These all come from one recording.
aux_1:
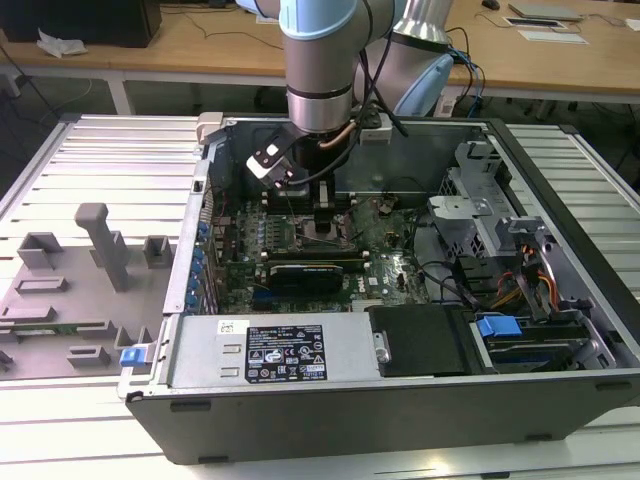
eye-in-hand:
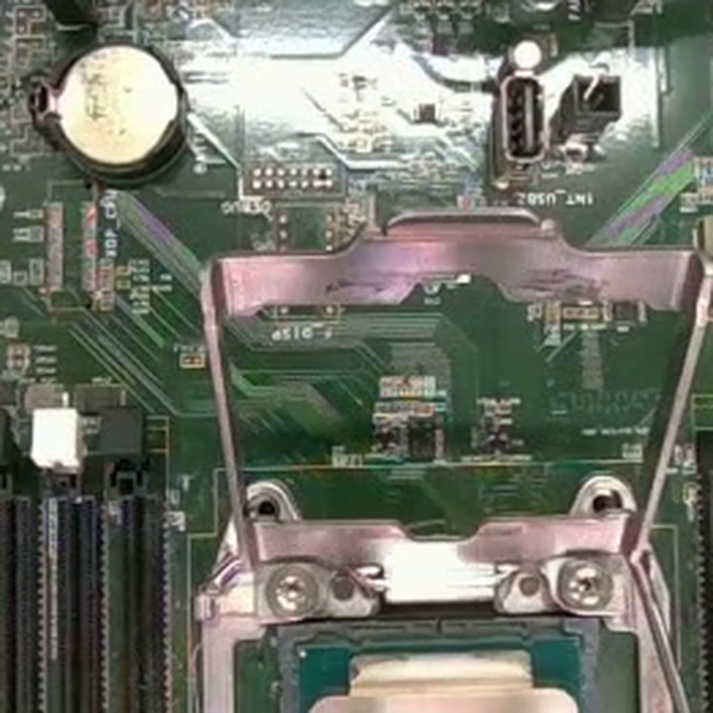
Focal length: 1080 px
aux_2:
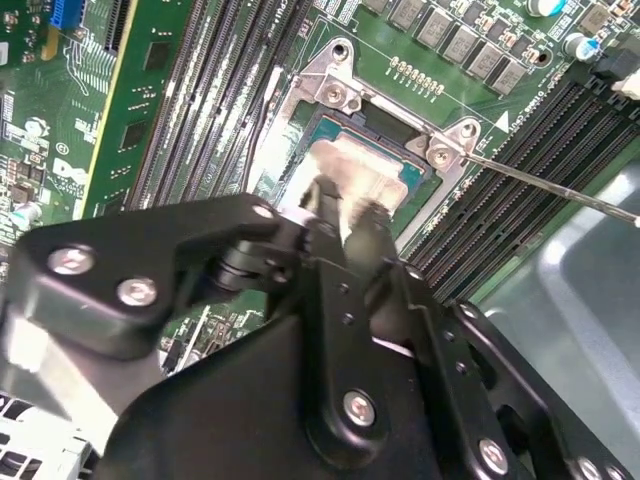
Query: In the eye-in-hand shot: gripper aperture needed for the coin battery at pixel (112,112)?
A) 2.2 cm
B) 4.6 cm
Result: A
